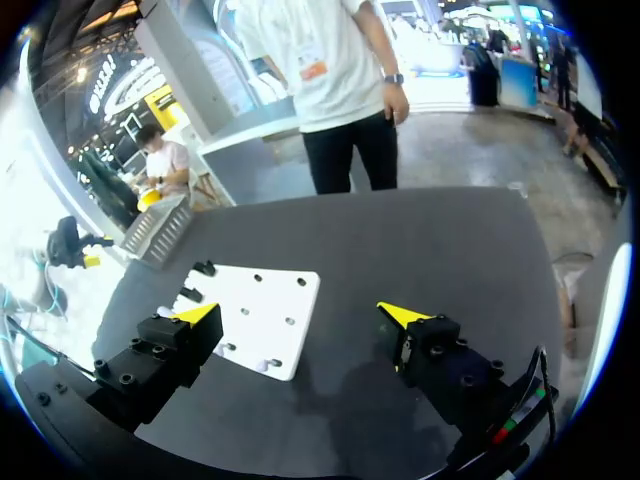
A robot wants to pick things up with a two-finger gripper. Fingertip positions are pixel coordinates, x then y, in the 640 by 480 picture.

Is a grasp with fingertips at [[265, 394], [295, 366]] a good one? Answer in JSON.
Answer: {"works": false, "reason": "misses"}

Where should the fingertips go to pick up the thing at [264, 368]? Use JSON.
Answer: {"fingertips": [[266, 380], [272, 353]]}

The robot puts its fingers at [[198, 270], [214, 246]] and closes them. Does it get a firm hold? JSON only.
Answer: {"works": false, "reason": "finger_hits_object"}

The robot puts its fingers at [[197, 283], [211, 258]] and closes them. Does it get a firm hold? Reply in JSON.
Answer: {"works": true}

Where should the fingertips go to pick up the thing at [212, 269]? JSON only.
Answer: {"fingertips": [[200, 283], [213, 259]]}

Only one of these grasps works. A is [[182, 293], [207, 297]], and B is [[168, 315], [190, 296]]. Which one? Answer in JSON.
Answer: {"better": "A", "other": "finger_hits_object"}

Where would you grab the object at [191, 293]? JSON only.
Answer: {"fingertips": [[187, 309], [197, 283]]}

